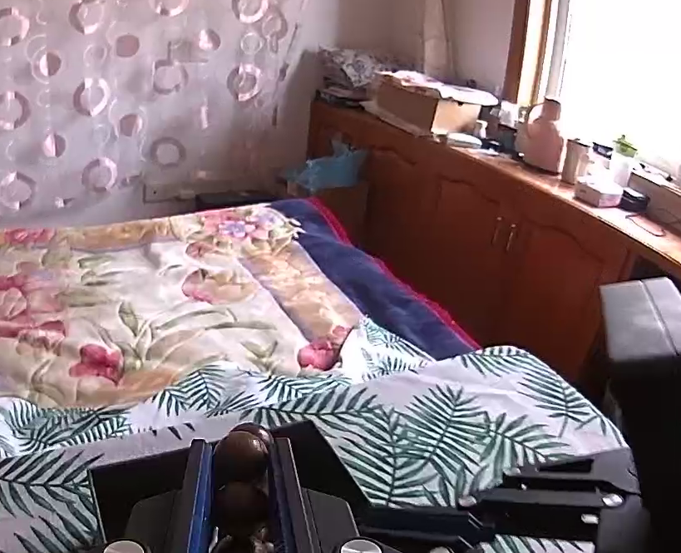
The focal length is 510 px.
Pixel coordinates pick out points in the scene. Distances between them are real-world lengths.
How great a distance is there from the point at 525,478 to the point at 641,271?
3.925ft

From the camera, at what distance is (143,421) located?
60.2 centimetres

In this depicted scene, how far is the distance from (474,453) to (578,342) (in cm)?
114.1

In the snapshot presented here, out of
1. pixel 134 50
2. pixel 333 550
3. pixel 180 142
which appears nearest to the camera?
pixel 333 550

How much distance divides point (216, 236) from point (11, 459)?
1063 millimetres

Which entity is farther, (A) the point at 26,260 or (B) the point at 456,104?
(B) the point at 456,104

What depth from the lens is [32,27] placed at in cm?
143.2

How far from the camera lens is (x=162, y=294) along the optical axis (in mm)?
1019

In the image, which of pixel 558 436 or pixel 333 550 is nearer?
pixel 333 550

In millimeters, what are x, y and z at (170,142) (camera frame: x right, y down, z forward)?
(-664, -553, 1939)

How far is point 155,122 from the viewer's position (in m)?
1.87

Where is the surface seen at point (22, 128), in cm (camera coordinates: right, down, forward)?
(-114.1, -58.5, 157.1)

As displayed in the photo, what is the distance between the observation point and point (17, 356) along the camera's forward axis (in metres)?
0.74

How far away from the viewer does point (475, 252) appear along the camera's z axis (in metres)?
1.63

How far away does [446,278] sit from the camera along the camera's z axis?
1.74 m

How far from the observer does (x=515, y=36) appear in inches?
70.00

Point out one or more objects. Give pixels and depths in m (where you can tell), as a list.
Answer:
- brown wooden bead bracelet [244, 461]
- floral quilt [76, 303]: 0.931 m

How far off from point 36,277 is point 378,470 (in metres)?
0.97
